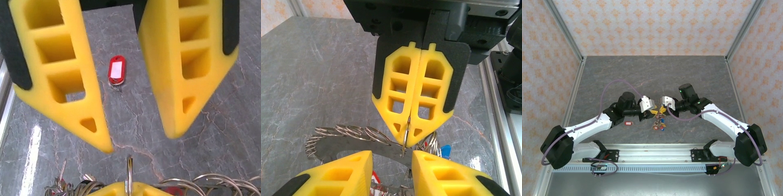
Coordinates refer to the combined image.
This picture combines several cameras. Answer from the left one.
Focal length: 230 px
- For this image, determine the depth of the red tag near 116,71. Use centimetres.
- The camera is 32.0 cm from the red tag near 116,71.
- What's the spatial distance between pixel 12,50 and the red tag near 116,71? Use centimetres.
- Around 25.0 cm, point to point.
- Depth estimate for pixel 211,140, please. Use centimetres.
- The camera is 27.7 cm from pixel 211,140.
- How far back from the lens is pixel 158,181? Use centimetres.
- Roughly 24.7 cm.
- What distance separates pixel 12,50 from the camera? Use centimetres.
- Somewhere near 7.2 cm.
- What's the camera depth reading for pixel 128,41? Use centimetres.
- I'd estimate 35.9 cm.
